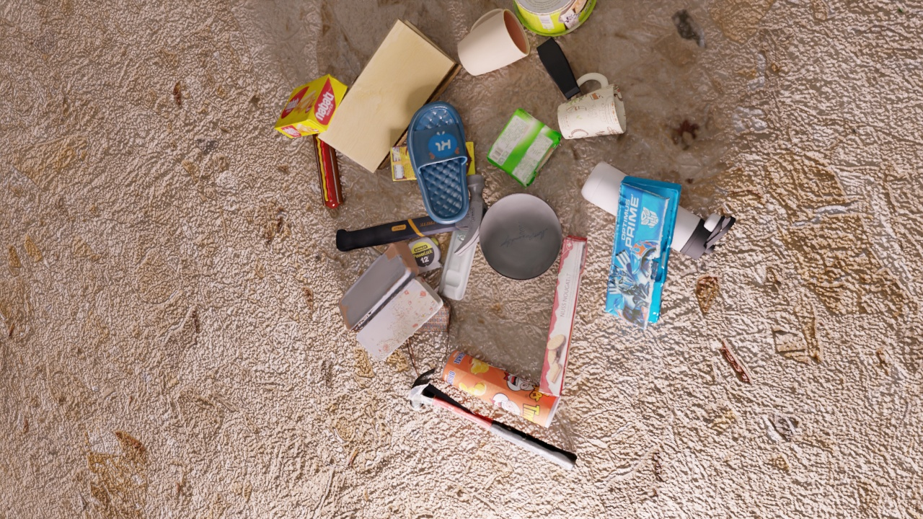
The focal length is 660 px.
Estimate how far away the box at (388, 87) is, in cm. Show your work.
Edge pixels: (430, 40), (348, 158)
Physical span parallel to the image plane ≈ 25.9 cm
Span in pixels = √((430 - 348)² + (158 - 40)²) = 144 px
Depth = focal length · physical span / span in pixels = 660 · 25.9 / 144 = 118.7 cm
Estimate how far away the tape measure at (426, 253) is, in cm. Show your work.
Edge pixels: (421, 237), (434, 269)
Physical span parallel to the image plane ≈ 6.6 cm
Span in pixels = √((434 - 421)² + (269 - 237)²) = 35 px
Depth = focal length · physical span / span in pixels = 660 · 6.6 / 35 = 124.5 cm
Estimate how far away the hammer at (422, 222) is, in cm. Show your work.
Edge pixels: (337, 247), (485, 185)
Physical span parallel to the image plane ≈ 29.9 cm
Span in pixels = √((485 - 337)² + (247 - 185)²) = 160 px
Depth = focal length · physical span / span in pixels = 660 · 29.9 / 160 = 123.3 cm
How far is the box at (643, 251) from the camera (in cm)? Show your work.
Edge pixels: (651, 179), (628, 322)
Physical span parallel to the image plane ≈ 23.1 cm
Span in pixels = √((651 - 628)² + (322 - 179)²) = 145 px
Depth = focal length · physical span / span in pixels = 660 · 23.1 / 145 = 105.1 cm
